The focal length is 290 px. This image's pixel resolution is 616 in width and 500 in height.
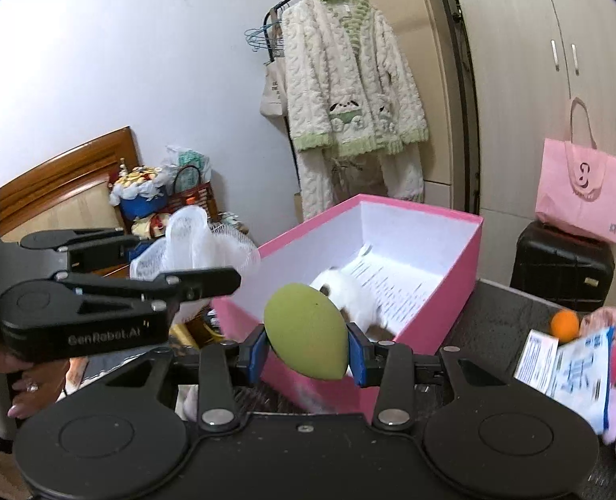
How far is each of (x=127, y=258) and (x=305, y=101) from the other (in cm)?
85.6

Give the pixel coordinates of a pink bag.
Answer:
[581,195]

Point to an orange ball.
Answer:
(564,325)

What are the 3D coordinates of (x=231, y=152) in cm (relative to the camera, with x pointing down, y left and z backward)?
(-50.1, 38.6, -142.8)

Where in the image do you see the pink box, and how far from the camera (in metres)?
(461, 262), 0.283 metres

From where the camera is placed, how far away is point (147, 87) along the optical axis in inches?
42.56

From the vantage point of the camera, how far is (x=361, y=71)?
93.6 centimetres

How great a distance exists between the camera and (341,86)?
35.54 inches

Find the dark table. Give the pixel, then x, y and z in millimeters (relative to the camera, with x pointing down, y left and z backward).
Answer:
(501, 318), at (87, -254, -324)

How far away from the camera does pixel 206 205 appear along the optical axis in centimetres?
118.0

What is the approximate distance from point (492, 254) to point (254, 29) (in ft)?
4.730

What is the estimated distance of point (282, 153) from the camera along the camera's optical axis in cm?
158.0

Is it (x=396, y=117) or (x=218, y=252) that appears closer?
(x=218, y=252)

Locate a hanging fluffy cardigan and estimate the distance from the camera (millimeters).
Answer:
(349, 87), 908 millimeters

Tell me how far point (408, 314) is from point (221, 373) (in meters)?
0.335

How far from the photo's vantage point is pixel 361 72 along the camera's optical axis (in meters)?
0.937

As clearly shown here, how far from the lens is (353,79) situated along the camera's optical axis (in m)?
0.907

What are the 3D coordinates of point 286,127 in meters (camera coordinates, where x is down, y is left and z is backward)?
(-0.674, 0.117, -1.543)

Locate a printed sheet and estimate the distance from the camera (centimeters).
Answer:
(397, 290), 41.3 centimeters

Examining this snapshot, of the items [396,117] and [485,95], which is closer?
[485,95]

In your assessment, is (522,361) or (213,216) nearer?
(522,361)

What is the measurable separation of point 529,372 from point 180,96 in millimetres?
1535

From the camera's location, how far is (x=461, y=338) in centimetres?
31.4
